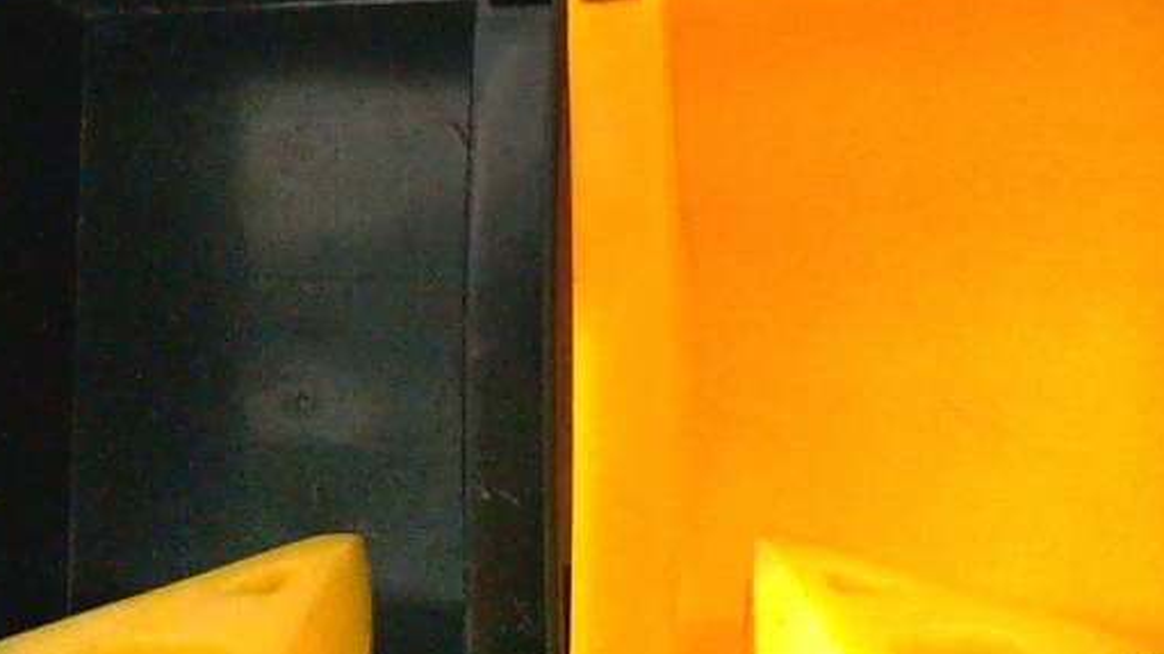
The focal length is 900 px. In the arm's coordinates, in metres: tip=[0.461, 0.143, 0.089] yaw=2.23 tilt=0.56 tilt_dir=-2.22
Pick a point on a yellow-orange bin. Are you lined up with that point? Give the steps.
Yellow-orange bin: pixel (919, 235)
Going straight down, the gripper lands at: (560, 580)
Error right in the picture ≈ 0.054 m
Error up in the picture ≈ 0.042 m
Picture right, in the arm's axes = (cos(yaw), sin(yaw)) = (cos(2.23), sin(2.23)) = (-0.612, 0.790)
Picture up, in the arm's axes = (-sin(yaw), cos(yaw)) = (-0.790, -0.612)
Move = error right × picture right + error up × picture up = 0.054 × (-0.612, 0.790) + 0.042 × (-0.790, -0.612) = (-0.066, 0.017) m
Goal = tip + move = (0.461, 0.143) + (-0.066, 0.017) = (0.395, 0.160) m
Length of the move = √((-0.066)² + 0.017²) = 0.068 m
Lined up (within 0.02 m)? 0.068 ≥ 0.02, so no
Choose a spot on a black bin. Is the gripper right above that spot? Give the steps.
Black bin: pixel (260, 279)
Going straight down, the gripper lands at: (560, 580)
Error right in the picture ≈ -0.071 m
Error up in the picture ≈ 0.035 m
Picture right, in the arm's axes = (cos(yaw), sin(yaw)) = (cos(2.23), sin(2.23)) = (-0.612, 0.790)
Picture up, in the arm's axes = (-sin(yaw), cos(yaw)) = (-0.790, -0.612)
Move = error right × picture right + error up × picture up = -0.071 × (-0.612, 0.790) + 0.035 × (-0.790, -0.612) = (0.016, -0.078) m
Goal = tip + move = (0.461, 0.143) + (0.016, -0.078) = (0.477, 0.065) m
Length of the move = √(0.016² + (-0.078)²) = 0.080 m
Lined up (within 0.02 m)? 0.080 ≥ 0.02, so no
